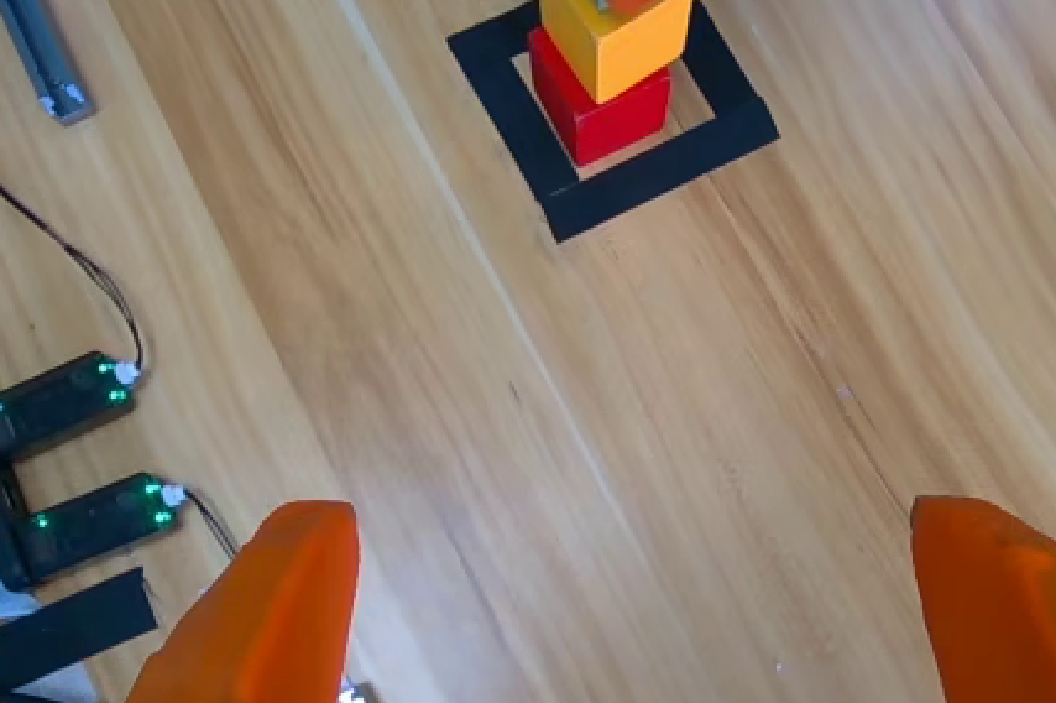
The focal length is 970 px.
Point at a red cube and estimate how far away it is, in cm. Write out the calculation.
Location: (594, 129)
Endpoints: (535, 88), (660, 128)
Apparent size = √((660 - 535)² + (128 - 88)²) = 131 px
Actual size ≈ 5.2 cm
Depth = focal length · actual size / apparent size = 970 · 5.2 / 131 = 38.5 cm
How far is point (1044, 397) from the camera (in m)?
0.381
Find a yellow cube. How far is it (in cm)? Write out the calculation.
Location: (612, 50)
Endpoints: (543, 17), (683, 48)
Apparent size = √((683 - 543)² + (48 - 17)²) = 143 px
Actual size ≈ 5.0 cm
Depth = focal length · actual size / apparent size = 970 · 5.0 / 143 = 33.9 cm
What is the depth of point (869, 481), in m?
0.376
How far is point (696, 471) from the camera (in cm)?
37.6
